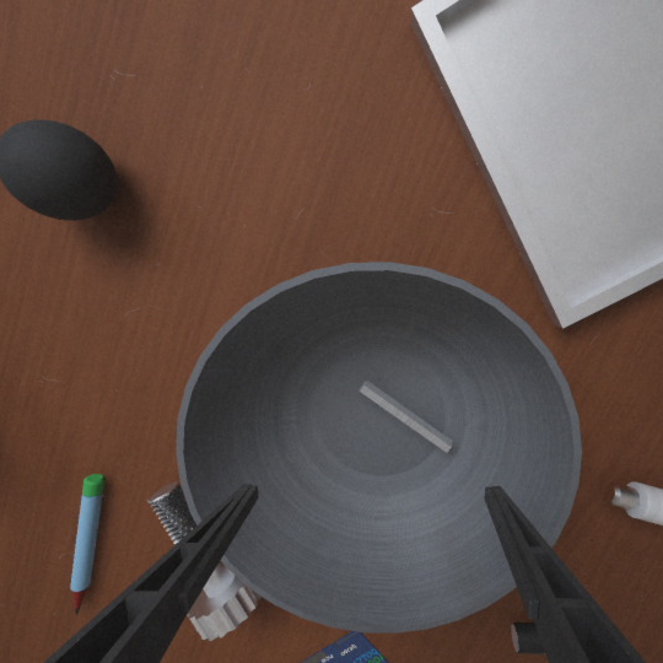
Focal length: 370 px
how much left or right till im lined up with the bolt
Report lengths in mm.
84 mm to the left

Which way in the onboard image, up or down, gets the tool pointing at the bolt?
down

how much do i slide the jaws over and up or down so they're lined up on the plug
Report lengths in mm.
137 mm to the right, 47 mm down

